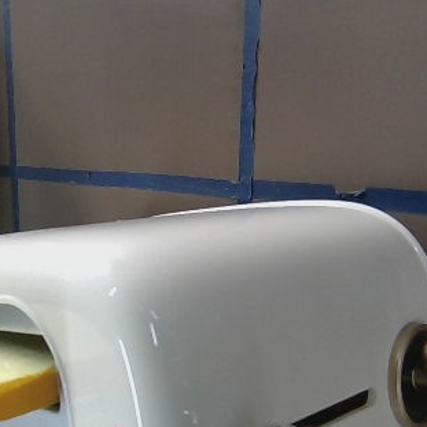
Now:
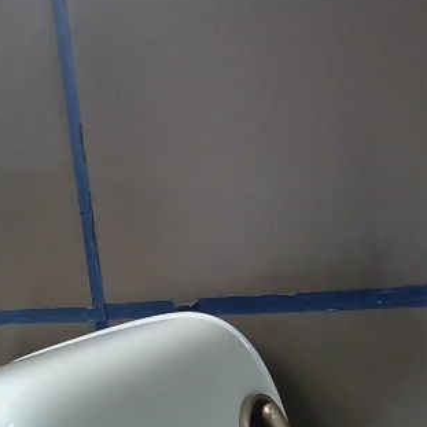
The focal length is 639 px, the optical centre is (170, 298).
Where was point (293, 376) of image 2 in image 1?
out of view
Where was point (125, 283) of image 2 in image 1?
[281, 158]
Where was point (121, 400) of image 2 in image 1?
[248, 281]
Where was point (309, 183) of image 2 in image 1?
out of view
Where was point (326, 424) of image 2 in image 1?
out of view
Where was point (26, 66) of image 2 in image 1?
out of view
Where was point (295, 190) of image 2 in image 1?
out of view
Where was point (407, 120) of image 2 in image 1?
out of view
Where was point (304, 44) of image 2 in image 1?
out of view
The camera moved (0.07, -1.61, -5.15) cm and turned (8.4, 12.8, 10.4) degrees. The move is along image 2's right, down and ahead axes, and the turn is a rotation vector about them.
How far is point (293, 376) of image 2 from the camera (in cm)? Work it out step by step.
In image 1: out of view, so can't triangulate
Depth by eye ≈ 33.4 cm
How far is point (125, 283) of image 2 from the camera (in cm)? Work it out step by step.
In image 1: (281, 158)
Lens distortion: small
Without the rotation = (281, 158) rotated by (-8.4, -12.8, -10.4) degrees = (119, 250)
Shift in y = 250 − 283 = -33 px
Pixels from centre = 250 − 298 = -48 px
Depth = (focal length × move down − pixels from centre × move ahead) ÷ shift = (639 × (-1.61) − (-48) × (-5.15)) ÷ (-33) = (-1028.79 − 247.2) ÷ (-33) = -1275.99 ÷ (-33) = 38.7 cm
